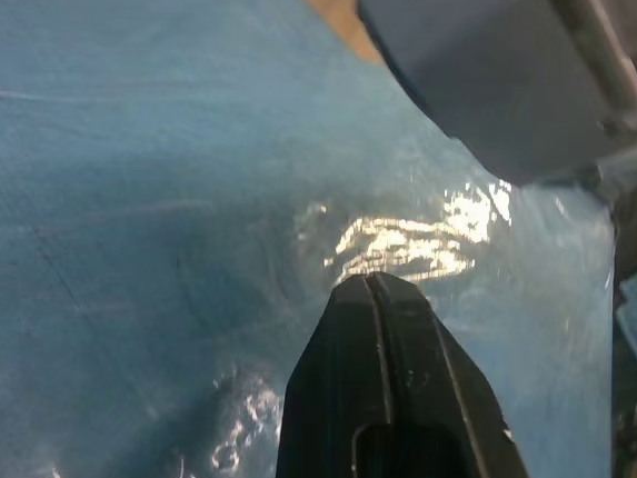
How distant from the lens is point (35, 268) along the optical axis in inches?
4.97

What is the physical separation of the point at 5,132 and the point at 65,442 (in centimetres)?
10.6

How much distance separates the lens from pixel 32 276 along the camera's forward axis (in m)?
0.124

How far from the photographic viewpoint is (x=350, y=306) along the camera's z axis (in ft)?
0.252

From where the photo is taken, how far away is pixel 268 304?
17.0cm

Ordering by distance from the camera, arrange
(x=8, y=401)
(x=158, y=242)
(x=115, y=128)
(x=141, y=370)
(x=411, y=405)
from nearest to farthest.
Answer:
(x=411, y=405) < (x=8, y=401) < (x=141, y=370) < (x=158, y=242) < (x=115, y=128)

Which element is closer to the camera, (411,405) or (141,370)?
(411,405)

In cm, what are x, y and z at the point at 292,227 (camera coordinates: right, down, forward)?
(-1.2, -0.5, 21.0)

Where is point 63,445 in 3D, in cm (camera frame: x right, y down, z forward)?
(-6.2, 5.0, 10.4)

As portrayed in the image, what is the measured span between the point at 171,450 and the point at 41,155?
109 mm

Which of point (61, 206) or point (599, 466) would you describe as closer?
point (61, 206)

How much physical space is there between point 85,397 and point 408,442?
0.304ft

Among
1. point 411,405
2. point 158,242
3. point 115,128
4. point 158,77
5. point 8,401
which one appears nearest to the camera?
point 411,405

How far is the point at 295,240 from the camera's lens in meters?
0.204

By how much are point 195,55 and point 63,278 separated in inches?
7.12

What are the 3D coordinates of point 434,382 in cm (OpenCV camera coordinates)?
(1.6, 2.0, 6.1)

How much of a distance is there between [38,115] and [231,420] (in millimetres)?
131

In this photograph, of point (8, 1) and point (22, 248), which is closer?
point (22, 248)

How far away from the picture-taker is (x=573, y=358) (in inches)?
12.41

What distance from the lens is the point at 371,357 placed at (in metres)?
0.065

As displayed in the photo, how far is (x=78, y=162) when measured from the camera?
158 mm

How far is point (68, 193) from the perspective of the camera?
148 millimetres

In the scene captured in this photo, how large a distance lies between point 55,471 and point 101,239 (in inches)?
2.80
